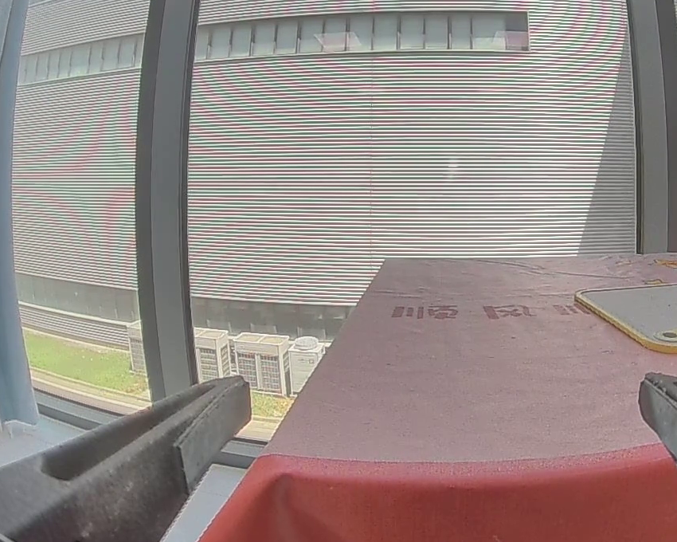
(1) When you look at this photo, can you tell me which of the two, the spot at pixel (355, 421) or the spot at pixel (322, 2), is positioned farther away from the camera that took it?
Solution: The spot at pixel (322, 2).
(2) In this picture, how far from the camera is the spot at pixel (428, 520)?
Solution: 17.0 cm.
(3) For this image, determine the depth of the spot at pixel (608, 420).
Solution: 19.2 cm.
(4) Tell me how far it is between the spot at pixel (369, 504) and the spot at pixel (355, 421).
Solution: 5.4 cm.
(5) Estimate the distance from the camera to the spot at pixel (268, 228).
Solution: 128.8 cm.
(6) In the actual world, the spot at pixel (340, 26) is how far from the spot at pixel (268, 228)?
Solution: 65.1 cm.
